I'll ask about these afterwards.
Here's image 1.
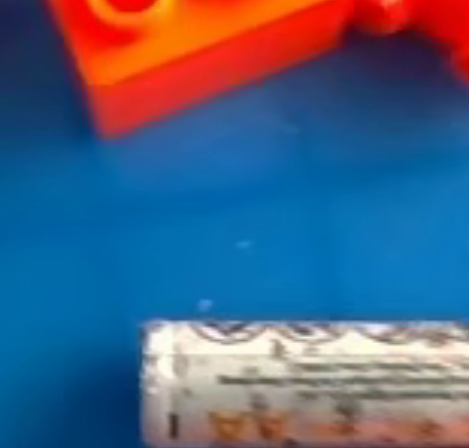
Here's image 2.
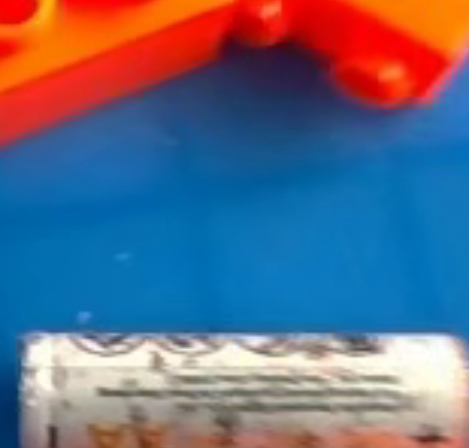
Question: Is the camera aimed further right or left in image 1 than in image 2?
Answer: left

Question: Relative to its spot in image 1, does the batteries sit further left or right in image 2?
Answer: left

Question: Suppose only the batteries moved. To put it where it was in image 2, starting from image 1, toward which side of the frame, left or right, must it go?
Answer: left

